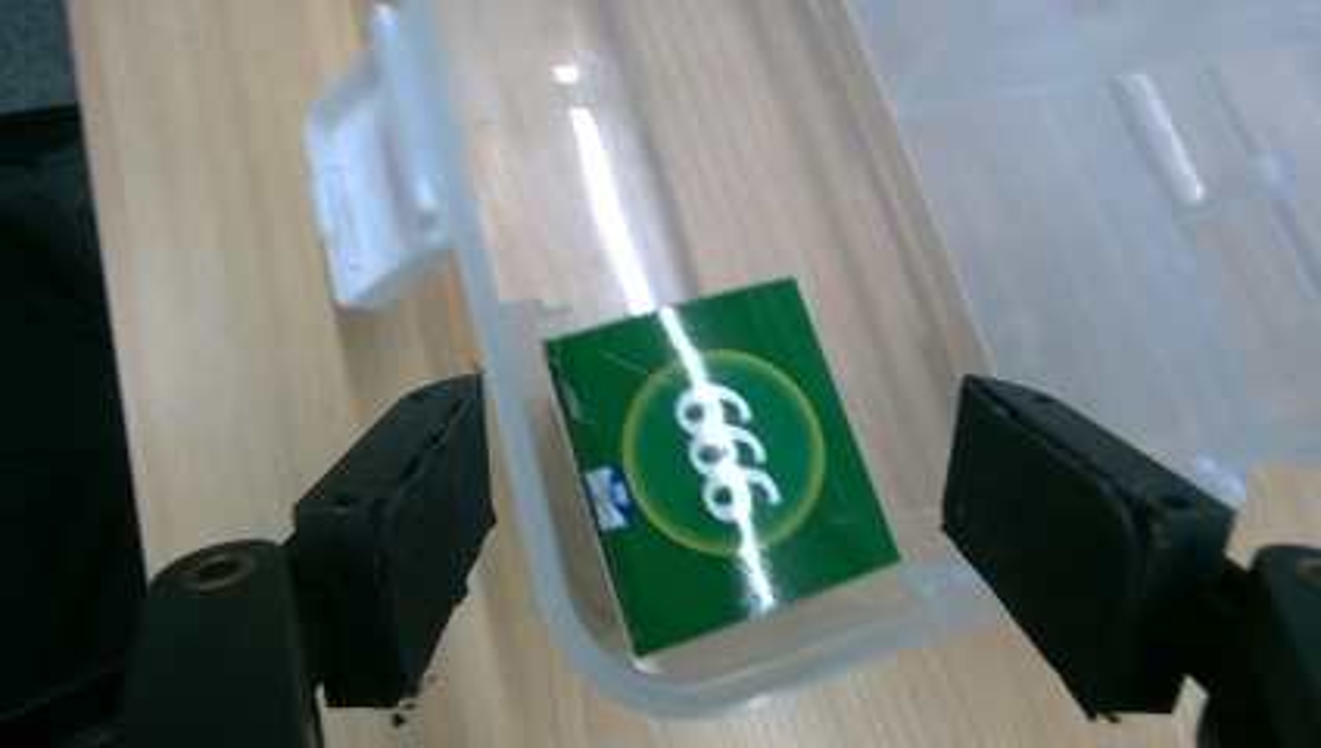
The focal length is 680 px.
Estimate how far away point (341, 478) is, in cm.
7.1
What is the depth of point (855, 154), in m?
0.31
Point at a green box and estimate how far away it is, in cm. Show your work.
Location: (730, 493)
Edge pixels: (670, 306), (769, 611)
Size in pixels = √((769 - 670)² + (611 - 306)²) = 321 px
True size ≈ 8.5 cm
Depth = focal length × true size / size in pixels = 680 × 8.5 / 321 = 18.0 cm
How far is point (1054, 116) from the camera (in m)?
0.33
